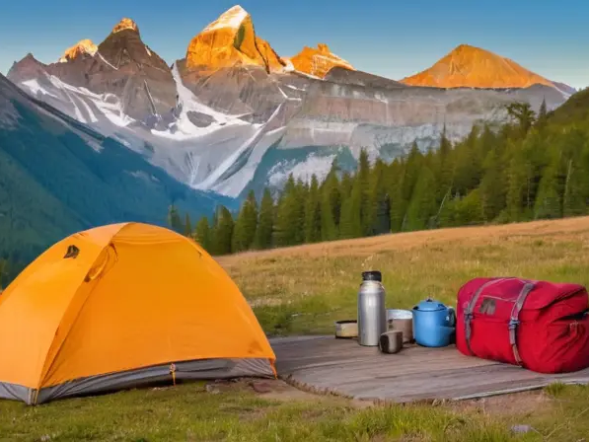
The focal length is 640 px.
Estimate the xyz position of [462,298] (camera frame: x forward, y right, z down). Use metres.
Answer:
(9.92, 2.60, 1.20)

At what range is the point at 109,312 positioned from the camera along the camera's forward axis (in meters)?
9.43

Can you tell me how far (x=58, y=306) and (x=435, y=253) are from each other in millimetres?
25002

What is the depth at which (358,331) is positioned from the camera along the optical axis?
1143 cm

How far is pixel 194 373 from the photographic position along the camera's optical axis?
955 centimetres

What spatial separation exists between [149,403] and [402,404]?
11.1 feet

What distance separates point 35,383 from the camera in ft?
28.5

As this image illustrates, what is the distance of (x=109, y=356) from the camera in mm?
9222

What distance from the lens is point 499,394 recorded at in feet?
24.8

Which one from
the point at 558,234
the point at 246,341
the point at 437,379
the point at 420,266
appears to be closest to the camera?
the point at 437,379

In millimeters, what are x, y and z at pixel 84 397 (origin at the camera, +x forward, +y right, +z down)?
(9009, -2916, 2446)

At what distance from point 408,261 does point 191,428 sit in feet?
73.1

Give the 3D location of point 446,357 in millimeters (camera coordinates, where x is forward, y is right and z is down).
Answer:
(9814, 2329, 2096)

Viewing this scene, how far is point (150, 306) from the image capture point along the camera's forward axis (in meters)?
9.66

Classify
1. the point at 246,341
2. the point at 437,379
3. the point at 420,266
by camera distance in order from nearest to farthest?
the point at 437,379
the point at 246,341
the point at 420,266

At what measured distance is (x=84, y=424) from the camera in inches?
279

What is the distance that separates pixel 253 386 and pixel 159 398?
4.40ft

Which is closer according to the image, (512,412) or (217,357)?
(512,412)

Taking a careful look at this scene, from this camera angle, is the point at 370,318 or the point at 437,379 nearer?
the point at 437,379

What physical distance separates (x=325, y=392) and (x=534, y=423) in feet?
9.36

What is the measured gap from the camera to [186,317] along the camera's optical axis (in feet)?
32.0

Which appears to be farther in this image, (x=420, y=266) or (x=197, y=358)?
(x=420, y=266)

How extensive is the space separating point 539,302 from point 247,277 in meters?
19.8
